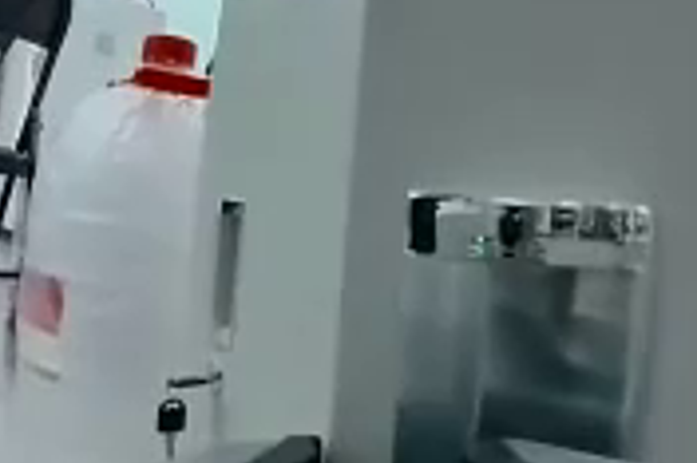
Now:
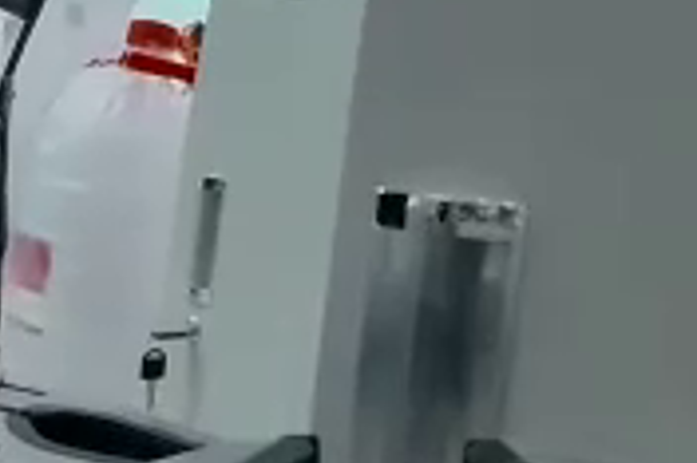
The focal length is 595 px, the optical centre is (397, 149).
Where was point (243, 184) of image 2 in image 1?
[258, 208]
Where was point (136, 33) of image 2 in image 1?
[151, 49]
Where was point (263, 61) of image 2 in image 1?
[279, 66]
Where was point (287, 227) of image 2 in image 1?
[311, 254]
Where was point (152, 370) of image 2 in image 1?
[171, 421]
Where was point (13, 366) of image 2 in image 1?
[31, 413]
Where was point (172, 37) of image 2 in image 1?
[188, 51]
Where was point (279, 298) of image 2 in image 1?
[305, 339]
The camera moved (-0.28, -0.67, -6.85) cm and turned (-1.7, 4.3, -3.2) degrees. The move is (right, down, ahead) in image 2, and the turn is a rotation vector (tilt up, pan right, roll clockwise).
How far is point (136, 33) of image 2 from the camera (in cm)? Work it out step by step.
Match in image 1: (151, 49)
Lens distortion: too large to triangulate
Depth ≈ 67.1 cm
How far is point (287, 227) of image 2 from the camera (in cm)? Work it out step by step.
Match in image 1: (311, 254)
Lens distortion: small
Corrected for the turn = (311, 254) rotated by (1.7, -4.3, 3.2) degrees = (260, 231)
Disparity in x = 260 − 287 = -27 px
Pixels from centre = 260 − 397 = -137 px
Depth = (focal length × move right − pixels from centre × move ahead) / disparity = (595 × (-0.28) − (-137) × (-6.85)) / (-27) = (-166.6 − 938.45) / (-27) = -1105.05 / (-27) = 40.9 cm
